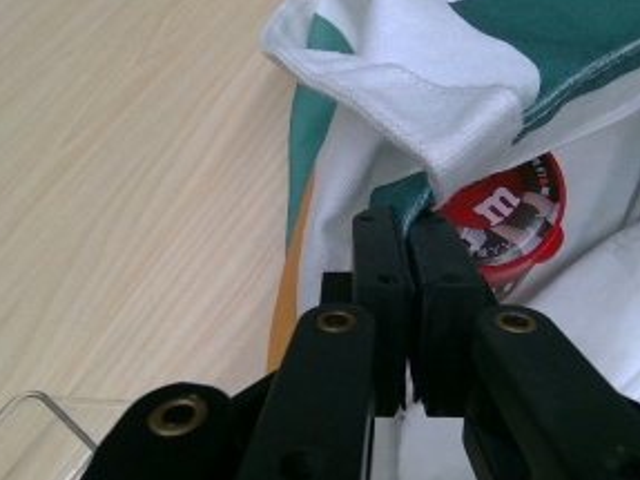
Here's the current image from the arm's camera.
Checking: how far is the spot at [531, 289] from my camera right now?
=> 8.8 in
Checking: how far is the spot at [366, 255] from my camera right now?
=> 3.7 in
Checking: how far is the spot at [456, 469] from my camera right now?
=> 7.4 in
